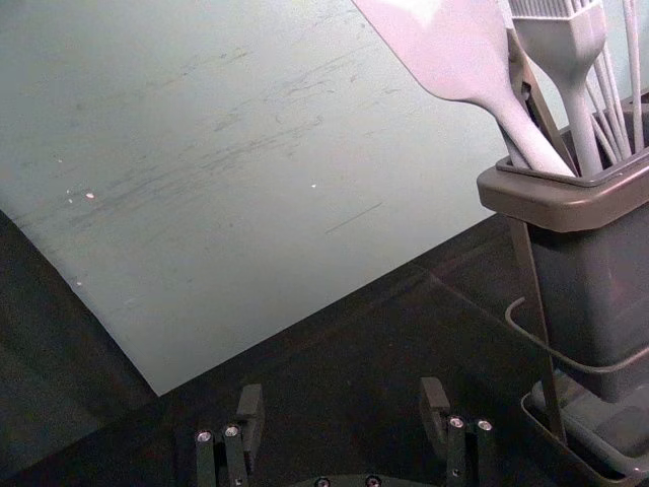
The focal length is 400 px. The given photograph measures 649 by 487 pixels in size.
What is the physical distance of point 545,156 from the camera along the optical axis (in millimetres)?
169

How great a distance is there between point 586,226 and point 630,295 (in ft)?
0.182

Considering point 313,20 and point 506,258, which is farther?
point 313,20

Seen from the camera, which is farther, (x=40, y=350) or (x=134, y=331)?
(x=134, y=331)

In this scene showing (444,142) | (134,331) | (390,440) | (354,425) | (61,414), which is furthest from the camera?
(444,142)

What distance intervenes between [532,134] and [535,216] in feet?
0.120

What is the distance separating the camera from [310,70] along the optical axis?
64.3 centimetres

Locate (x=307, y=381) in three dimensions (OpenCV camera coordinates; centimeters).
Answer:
(-1.7, 13.5, 37.2)

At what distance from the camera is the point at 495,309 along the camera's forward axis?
1.199ft

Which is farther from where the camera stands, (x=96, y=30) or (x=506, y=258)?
(x=96, y=30)

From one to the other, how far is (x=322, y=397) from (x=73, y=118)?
51.1 cm

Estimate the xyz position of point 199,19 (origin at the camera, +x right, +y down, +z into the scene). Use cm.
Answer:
(-18.3, -31.3, 57.0)

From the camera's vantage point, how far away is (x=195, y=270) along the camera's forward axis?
68.2 centimetres

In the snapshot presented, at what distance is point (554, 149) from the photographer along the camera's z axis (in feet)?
0.591

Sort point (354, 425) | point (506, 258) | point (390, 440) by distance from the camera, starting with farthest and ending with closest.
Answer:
point (506, 258)
point (354, 425)
point (390, 440)

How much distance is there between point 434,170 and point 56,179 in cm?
63.6

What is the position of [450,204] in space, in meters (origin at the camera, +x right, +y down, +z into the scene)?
(0.254, -0.067, 0.814)

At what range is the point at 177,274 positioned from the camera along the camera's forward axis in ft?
2.210

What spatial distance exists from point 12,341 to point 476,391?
0.588 metres

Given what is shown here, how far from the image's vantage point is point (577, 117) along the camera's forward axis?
0.542ft

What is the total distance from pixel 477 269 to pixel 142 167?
0.496m

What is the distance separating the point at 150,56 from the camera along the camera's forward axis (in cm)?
56.4

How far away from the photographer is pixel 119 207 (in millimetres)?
612
